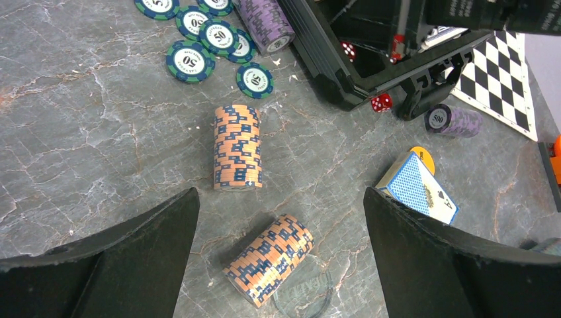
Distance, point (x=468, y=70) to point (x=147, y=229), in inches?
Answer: Approximately 21.7 inches.
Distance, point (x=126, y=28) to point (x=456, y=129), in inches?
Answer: Approximately 15.5 inches.
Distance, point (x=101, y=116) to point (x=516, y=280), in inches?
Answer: Approximately 10.3 inches.
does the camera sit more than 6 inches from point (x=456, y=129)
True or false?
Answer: True.
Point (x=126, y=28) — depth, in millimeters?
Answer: Approximately 251 millimeters.
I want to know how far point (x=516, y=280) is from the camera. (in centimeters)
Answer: Approximately 5.2 centimeters.
